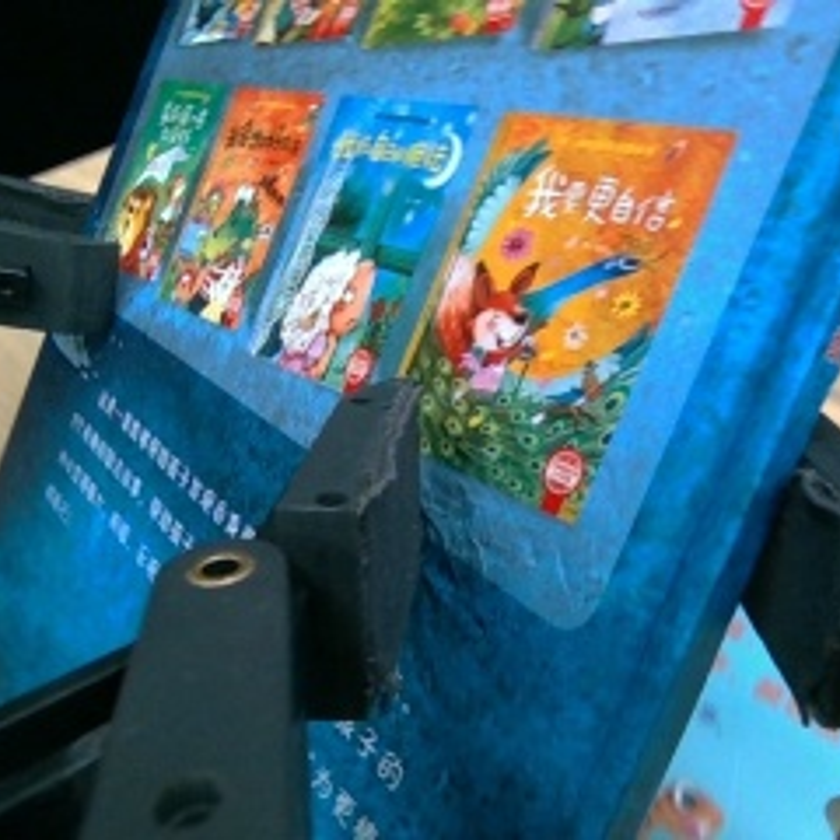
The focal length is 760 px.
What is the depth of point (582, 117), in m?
0.101
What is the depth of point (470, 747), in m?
0.092
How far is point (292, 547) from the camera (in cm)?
7.2
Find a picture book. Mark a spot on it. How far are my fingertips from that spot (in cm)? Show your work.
Where the fingertips would meet: at (569, 463), depth ≈ 11.2 cm
Picture book: at (257, 162), depth ≈ 17.1 cm
Forward = object depth - fingertip depth = 17.1 - 11.2 = 5.9 cm
Right of the fingertips ≈ -6.6 cm
Down from the fingertips ≈ -6.5 cm
Straight-line distance = sqrt(forward^2 + right^2 + down^2) = sqrt(5.9^2 + (-6.6)^2 + (-6.5)^2) = 11.0 cm
